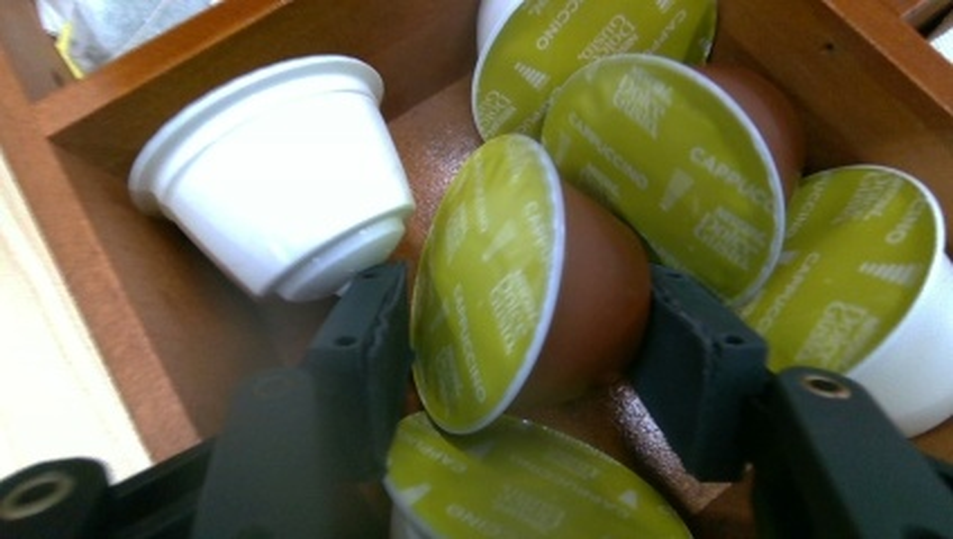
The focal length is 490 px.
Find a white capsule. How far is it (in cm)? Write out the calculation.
Location: (282, 178)
Opposite edges: (196, 241), (381, 118)
Size in the image = √((381 - 196)² + (241 - 118)²) = 222 px
True size ≈ 4.1 cm
Depth = focal length × true size / size in the image = 490 × 4.1 / 222 = 9.0 cm
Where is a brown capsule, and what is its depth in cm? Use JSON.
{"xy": [590, 297], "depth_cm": 7.0}
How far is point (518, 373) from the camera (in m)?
0.07
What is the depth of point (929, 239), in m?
0.07
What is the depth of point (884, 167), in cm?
8.5
